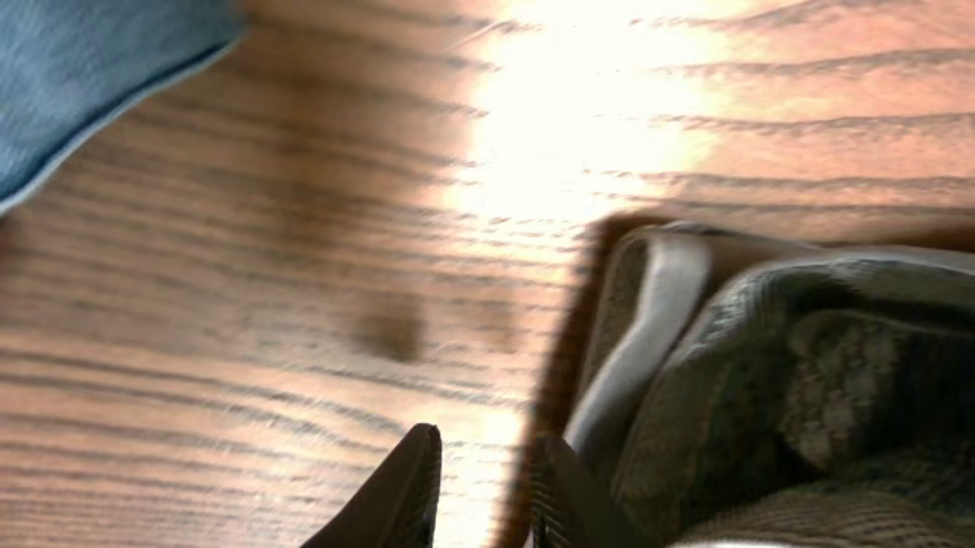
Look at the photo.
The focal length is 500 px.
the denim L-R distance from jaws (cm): 6.2 to the left
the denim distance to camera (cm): 7.8
